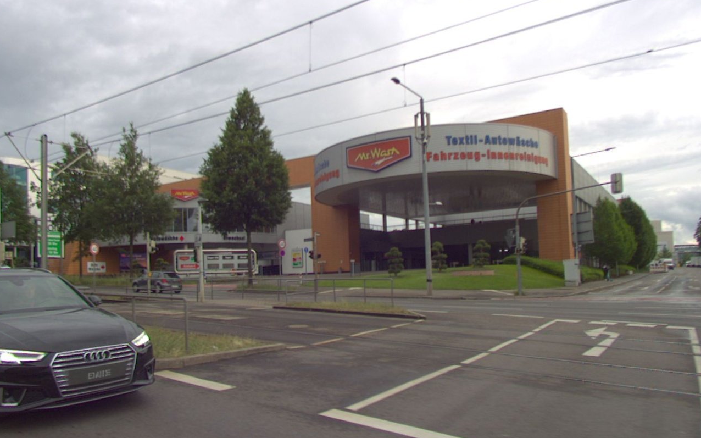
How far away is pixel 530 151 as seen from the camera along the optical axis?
6110cm

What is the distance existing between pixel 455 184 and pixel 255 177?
32777mm

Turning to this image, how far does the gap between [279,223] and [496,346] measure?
1164 inches

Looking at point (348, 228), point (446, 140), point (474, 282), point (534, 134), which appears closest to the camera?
point (474, 282)

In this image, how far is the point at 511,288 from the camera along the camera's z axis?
37.0 metres

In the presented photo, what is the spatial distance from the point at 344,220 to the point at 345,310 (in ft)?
201

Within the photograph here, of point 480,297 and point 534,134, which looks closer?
point 480,297

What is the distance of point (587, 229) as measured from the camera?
1794 inches

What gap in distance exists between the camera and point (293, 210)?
40142 millimetres

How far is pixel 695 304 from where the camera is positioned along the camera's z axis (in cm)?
2269

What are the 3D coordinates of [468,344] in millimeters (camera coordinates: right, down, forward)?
(2313, 2412, 10959)

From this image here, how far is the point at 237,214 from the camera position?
37.7 m

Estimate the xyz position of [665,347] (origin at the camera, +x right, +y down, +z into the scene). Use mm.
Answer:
(5724, 2301, 10471)

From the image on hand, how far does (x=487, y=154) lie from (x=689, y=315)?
42.0 meters

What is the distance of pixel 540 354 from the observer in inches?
380

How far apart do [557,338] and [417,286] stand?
89.0 feet

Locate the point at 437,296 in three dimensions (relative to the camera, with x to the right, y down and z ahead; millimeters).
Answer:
(5056, 4441, 32562)

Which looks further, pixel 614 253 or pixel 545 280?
pixel 614 253

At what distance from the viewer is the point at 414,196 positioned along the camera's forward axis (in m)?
71.7

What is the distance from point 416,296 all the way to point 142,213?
26.0 meters

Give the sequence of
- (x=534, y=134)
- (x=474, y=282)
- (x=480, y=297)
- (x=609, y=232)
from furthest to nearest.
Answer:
(x=609, y=232)
(x=534, y=134)
(x=474, y=282)
(x=480, y=297)

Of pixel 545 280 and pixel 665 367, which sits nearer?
pixel 665 367

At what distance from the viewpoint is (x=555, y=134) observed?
65775 millimetres
